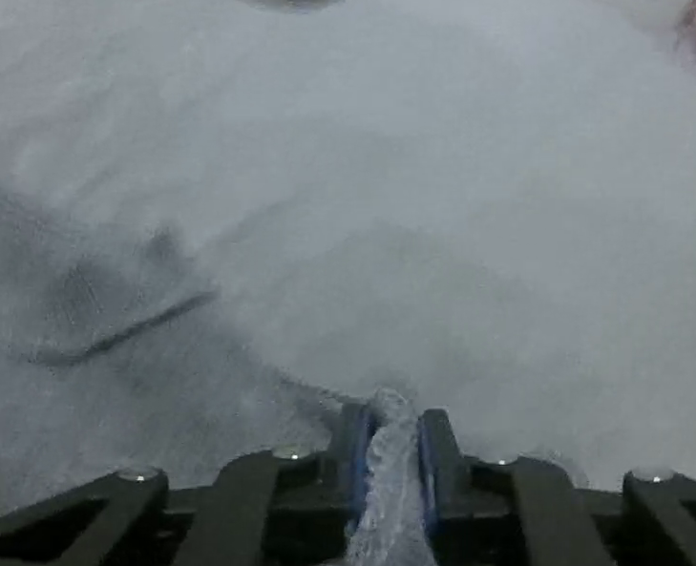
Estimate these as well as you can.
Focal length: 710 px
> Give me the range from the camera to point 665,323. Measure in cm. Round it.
34 cm
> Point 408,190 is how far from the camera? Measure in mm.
378 mm
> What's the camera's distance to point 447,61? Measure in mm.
595 mm
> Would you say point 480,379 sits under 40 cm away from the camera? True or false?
True
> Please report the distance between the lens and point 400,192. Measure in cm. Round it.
38 cm
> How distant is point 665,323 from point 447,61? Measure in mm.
341 mm
